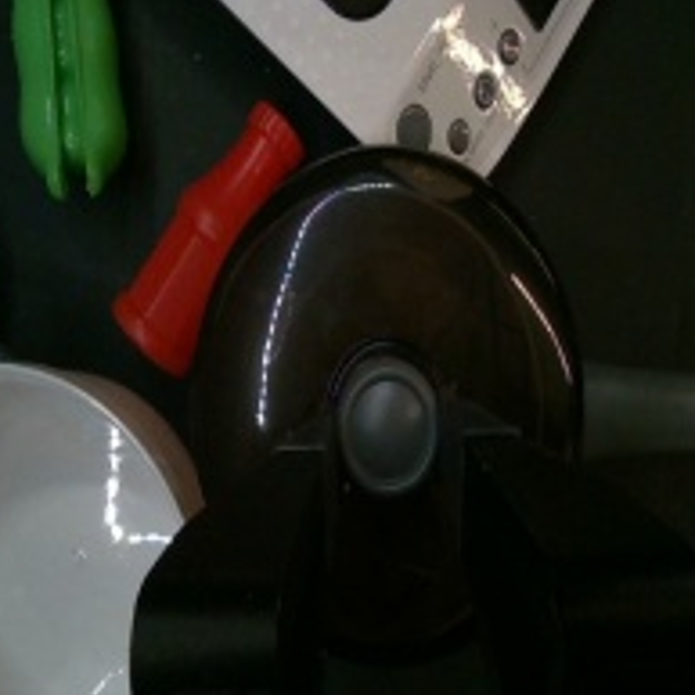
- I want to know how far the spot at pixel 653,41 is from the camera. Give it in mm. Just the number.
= 217
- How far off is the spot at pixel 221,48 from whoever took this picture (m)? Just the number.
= 0.21
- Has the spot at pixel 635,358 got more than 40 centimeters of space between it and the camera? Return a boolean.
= false
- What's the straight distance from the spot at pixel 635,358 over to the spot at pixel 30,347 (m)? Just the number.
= 0.23
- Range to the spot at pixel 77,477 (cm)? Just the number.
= 21
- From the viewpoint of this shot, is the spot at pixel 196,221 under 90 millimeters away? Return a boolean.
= false
